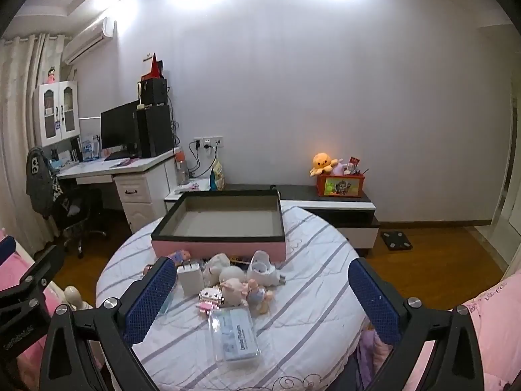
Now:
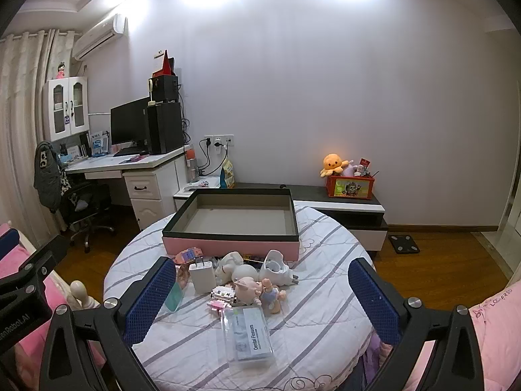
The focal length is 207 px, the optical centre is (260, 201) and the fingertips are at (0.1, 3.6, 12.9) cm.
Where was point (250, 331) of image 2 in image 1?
[237, 331]
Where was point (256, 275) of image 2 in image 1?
[243, 276]
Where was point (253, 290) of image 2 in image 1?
[239, 291]
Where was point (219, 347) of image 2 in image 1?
[207, 348]
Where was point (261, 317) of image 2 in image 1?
[247, 318]
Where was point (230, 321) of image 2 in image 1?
[217, 322]
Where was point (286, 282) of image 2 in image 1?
[273, 282]
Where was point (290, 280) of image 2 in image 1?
[276, 280]
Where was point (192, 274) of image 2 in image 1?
[180, 277]
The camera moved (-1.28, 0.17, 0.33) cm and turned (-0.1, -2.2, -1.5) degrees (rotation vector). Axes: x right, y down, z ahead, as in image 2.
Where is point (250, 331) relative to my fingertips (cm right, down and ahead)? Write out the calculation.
Same point in image 1: (237, 331)
Lens distortion: too large to triangulate
Estimated depth ≈ 22.9 cm
Right of the camera ≈ -1.3 cm
Down from the camera ≈ 16.8 cm
Offset = (right, down, depth) − fingertips = (-1.3, 16.8, 22.9) − (0.1, 3.6, 12.9) = (-1.4, 13.2, 10.0) cm
If I closed now, would that point be between the fingertips? no
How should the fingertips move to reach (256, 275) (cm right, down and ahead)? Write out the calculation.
Same point in image 1: (243, 276)
Lens distortion: small
Corrected for the turn = (243, 276) rotated by (0.1, 2.2, 1.5) degrees = (249, 275)
Shift in x = 249 − 256 = -7 px, too small to triangulate
Estimated depth ≈ 32.6 cm
Right of the camera ≈ -0.7 cm
Down from the camera ≈ 12.2 cm
Offset = (right, down, depth) − fingertips = (-0.7, 12.2, 32.6) − (0.1, 3.6, 12.9) = (-0.8, 8.6, 19.7) cm
If I closed now, would that point be between the fingertips? no
